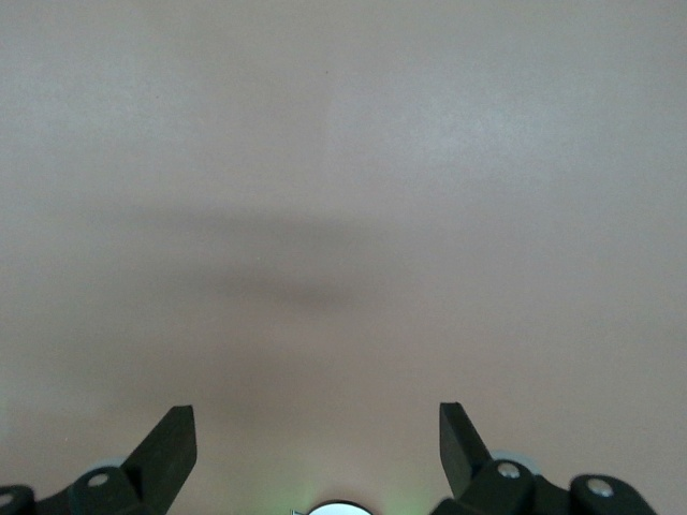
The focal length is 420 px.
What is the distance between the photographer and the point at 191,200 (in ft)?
1.998

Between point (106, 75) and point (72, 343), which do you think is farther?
point (72, 343)

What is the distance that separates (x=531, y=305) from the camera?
1.917ft

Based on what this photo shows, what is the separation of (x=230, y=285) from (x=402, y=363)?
0.934ft

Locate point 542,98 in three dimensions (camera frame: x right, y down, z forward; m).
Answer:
(0.251, -0.206, 0.527)

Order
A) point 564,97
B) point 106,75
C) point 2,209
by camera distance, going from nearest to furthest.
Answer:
1. point 564,97
2. point 106,75
3. point 2,209

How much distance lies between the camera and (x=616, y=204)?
543 millimetres

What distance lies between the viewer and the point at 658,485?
61.7 centimetres

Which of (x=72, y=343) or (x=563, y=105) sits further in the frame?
(x=72, y=343)

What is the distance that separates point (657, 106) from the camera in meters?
0.514

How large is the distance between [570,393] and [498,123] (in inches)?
15.77

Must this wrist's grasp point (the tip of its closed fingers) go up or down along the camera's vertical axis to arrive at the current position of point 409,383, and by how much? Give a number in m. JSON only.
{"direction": "down", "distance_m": 0.129}

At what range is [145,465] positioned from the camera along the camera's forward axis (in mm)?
114

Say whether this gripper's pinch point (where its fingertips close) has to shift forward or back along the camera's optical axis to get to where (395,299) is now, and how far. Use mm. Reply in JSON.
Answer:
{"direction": "forward", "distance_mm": 443}

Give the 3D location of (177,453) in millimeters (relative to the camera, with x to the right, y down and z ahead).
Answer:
(-55, 63, 134)

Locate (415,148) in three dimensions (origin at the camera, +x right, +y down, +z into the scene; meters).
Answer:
(0.094, -0.149, 0.559)

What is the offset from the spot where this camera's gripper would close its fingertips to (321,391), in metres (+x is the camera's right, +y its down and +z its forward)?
(-0.028, 0.147, 0.485)

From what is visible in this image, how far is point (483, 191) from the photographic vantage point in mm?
561

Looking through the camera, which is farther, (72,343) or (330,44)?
(72,343)

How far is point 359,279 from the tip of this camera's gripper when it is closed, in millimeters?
445

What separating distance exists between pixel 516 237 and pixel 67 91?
0.674 meters

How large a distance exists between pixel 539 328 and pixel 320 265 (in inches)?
12.86

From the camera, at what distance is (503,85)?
1.736 feet

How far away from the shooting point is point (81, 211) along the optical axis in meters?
0.633

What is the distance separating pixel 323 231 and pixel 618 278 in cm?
41.1

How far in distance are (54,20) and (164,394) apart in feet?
1.897

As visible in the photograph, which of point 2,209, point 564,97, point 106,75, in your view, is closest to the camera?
point 564,97
